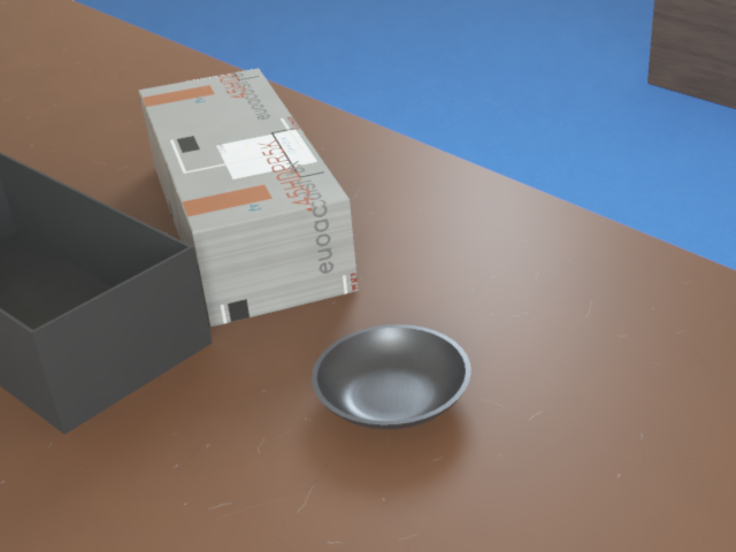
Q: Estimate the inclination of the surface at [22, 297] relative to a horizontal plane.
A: 0°
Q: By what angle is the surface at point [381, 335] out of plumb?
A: 32°
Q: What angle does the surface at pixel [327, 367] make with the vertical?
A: 34°
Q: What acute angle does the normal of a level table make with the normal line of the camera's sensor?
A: 57°
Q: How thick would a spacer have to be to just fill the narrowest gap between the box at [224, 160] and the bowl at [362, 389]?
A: 69 millimeters
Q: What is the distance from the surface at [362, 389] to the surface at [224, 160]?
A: 210 millimeters
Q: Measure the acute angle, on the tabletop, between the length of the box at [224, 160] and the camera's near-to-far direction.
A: 16°
